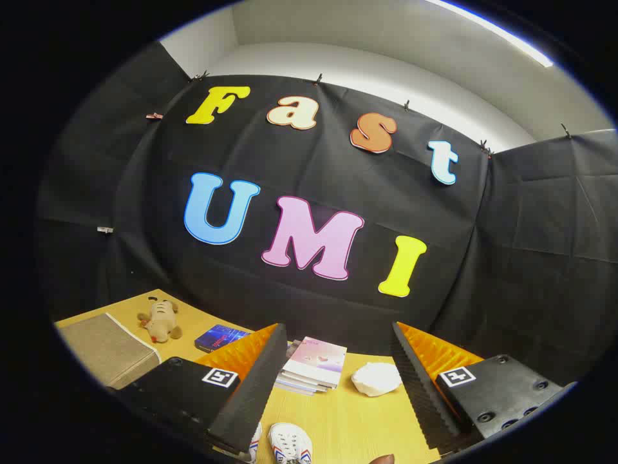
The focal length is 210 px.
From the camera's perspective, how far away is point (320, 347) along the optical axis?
60.7cm

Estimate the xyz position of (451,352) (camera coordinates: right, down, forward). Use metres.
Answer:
(0.076, 0.077, 0.079)

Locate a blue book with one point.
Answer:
[221,338]

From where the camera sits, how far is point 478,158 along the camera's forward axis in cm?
89.4

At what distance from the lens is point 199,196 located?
0.891 m

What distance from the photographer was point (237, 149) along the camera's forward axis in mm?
897

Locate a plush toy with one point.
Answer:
[159,320]

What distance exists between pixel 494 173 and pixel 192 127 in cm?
179.0

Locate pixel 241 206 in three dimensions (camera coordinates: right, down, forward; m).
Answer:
(-0.293, -0.126, 0.878)

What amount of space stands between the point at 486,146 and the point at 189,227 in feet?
6.025

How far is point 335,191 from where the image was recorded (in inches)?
34.32

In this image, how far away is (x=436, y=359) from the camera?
0.076 metres

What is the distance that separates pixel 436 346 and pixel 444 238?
3.127ft

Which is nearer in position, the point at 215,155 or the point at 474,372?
the point at 474,372

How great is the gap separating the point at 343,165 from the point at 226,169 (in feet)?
1.758

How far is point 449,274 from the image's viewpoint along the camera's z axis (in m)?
0.848

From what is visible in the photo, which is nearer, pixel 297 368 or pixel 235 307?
pixel 297 368

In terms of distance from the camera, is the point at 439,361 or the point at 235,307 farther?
the point at 235,307

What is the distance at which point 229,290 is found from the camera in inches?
34.10
